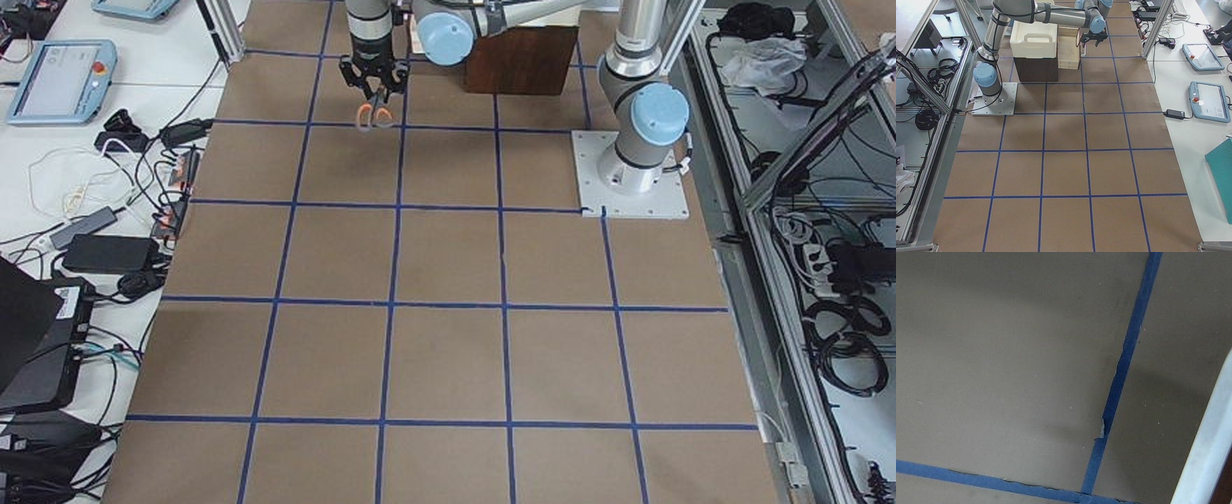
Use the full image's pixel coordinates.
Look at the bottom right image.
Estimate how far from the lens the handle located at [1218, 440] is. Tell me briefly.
Approximately 14.2 centimeters.

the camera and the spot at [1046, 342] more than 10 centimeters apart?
yes

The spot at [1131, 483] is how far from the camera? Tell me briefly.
Maybe 29.4 centimeters.

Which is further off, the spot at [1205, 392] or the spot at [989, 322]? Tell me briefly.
It's the spot at [1205, 392].

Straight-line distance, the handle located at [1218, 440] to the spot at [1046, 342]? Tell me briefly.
Straight line: 15.1 centimeters.

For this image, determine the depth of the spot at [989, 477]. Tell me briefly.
27.1 centimeters, roughly.

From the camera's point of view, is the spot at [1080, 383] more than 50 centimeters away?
no

